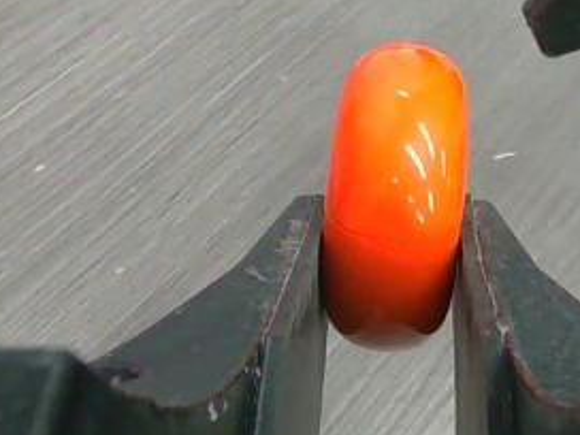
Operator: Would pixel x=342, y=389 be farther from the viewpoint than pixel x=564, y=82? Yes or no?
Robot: No
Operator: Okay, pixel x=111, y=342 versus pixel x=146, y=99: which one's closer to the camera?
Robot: Pixel x=111, y=342
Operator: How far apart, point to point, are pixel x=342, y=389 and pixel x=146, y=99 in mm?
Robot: 140 millimeters
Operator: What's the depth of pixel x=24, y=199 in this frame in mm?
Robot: 315 millimeters
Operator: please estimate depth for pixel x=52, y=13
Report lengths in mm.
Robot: 361 millimeters
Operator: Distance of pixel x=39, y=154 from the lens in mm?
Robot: 326 millimeters
